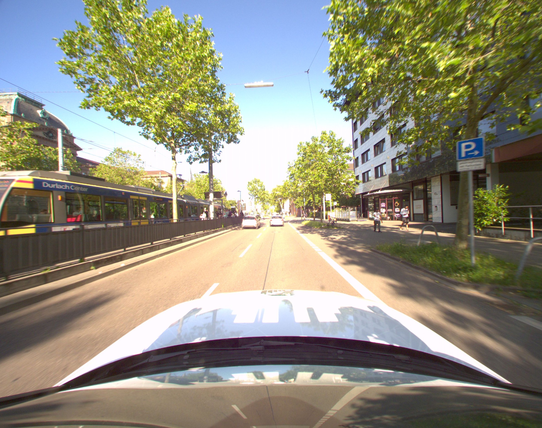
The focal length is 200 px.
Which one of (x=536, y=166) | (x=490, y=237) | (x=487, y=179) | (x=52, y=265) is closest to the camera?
(x=52, y=265)

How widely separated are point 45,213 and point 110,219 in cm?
247

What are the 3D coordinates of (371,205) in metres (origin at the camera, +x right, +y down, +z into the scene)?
(13.54, -1.06, 28.36)

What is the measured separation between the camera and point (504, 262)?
15.9 feet

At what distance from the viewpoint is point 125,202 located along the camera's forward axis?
1195cm

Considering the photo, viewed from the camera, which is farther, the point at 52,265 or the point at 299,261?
the point at 299,261

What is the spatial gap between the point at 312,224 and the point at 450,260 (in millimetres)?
18256

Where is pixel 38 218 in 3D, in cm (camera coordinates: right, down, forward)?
(-894, 20, 766)

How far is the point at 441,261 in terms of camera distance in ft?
16.8

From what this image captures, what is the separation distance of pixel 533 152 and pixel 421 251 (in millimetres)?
7474

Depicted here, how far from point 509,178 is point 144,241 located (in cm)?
2780

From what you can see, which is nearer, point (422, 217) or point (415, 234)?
point (415, 234)

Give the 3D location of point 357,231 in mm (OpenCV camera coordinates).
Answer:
(6370, 1390, 15597)

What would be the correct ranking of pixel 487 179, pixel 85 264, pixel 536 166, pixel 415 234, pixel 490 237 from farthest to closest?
pixel 536 166 > pixel 487 179 > pixel 415 234 > pixel 490 237 > pixel 85 264

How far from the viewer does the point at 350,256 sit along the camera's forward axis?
7151mm

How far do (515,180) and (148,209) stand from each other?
98.6ft

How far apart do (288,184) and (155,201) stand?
16932 millimetres

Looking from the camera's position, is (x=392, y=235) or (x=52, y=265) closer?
(x=52, y=265)

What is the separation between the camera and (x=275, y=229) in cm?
2010

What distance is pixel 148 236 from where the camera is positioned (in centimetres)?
784

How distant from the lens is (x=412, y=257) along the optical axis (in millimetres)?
5649

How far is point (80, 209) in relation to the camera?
9.50 m

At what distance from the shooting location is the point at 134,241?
7.06 metres
